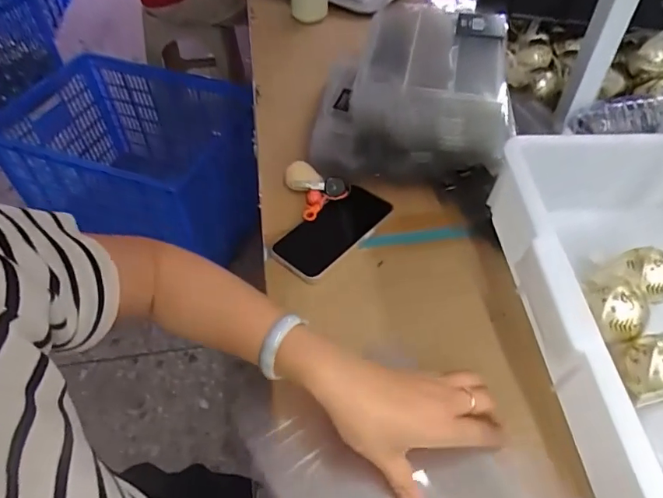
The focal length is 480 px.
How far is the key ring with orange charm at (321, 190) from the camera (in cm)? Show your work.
Edge pixels: (290, 164), (322, 208)
Physical size ~ 6.6 cm
Apparent size = sqrt((322 - 290)**2 + (208 - 164)**2) = 54 px
Distance from the camera = focal length * physical size / apparent size = 480 * 6.6 / 54 = 58.7 cm
